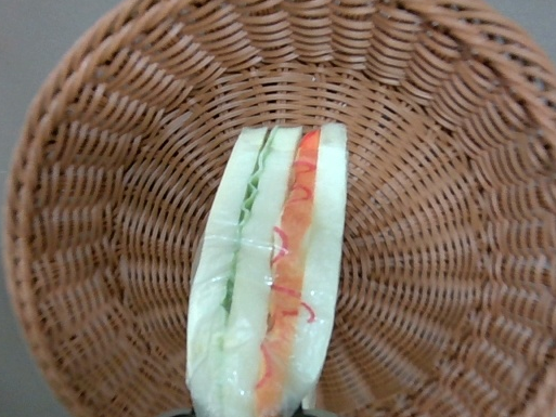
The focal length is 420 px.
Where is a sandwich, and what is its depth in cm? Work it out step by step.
Position in the image: (268, 305)
Opposite edges: (189, 308), (333, 323)
Span in pixels = sqrt((333 - 189)^2 + (323 - 308)^2) = 145 px
Physical span ≈ 4.7 cm
Depth = focal length * physical span / span in pixels = 420 * 4.7 / 145 = 13.6 cm
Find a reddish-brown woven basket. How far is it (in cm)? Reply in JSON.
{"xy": [457, 231], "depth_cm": 23.0}
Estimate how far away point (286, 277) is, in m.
0.14
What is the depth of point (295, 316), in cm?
13.7
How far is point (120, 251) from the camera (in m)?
0.25
